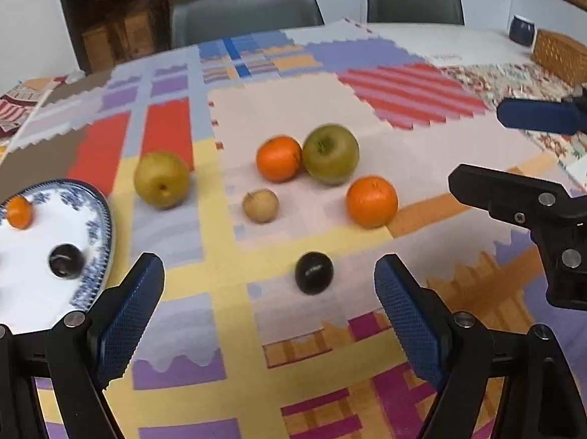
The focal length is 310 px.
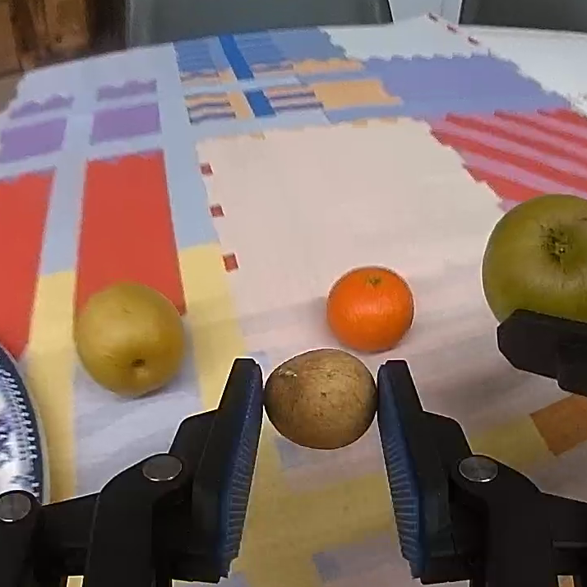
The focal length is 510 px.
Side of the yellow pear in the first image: left.
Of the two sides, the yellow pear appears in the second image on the left.
